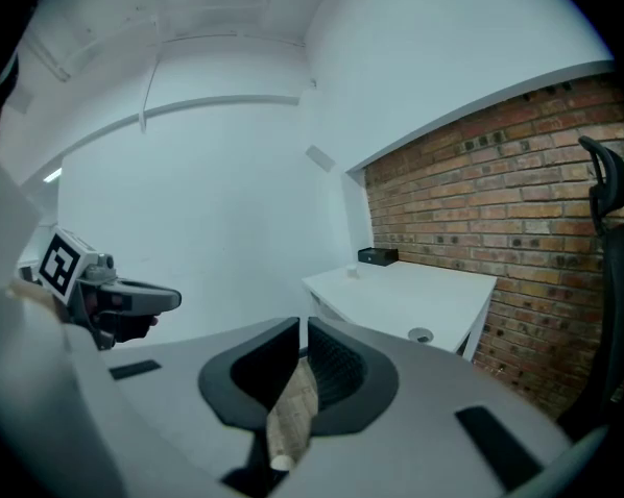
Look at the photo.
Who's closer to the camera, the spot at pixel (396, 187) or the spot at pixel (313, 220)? The spot at pixel (396, 187)
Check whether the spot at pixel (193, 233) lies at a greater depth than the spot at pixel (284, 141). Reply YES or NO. NO
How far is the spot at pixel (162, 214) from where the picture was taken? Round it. 76 centimetres
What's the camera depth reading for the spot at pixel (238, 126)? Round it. 89 centimetres
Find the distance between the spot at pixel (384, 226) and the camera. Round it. 104 centimetres
